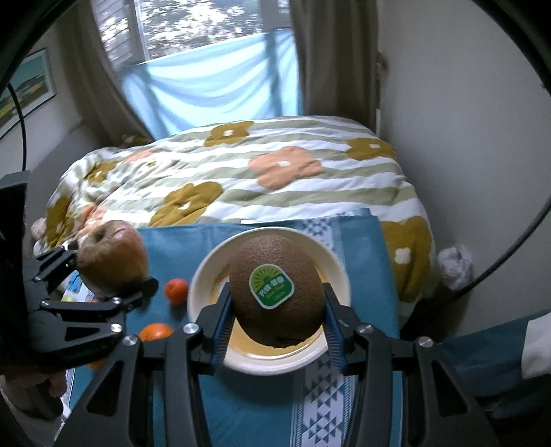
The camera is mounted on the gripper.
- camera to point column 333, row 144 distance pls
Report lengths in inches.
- Around 34 in.
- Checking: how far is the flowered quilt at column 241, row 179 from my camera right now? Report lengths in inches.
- Around 30 in.
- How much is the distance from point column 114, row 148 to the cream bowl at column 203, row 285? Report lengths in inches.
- Around 64 in.
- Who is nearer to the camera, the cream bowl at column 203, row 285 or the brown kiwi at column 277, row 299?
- The brown kiwi.
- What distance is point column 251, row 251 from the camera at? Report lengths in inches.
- Around 4 in.
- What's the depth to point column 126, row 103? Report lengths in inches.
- Around 42 in.
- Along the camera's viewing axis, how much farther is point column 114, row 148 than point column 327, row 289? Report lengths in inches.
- Around 42 in.
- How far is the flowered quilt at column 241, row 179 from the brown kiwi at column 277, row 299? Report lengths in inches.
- Around 28 in.
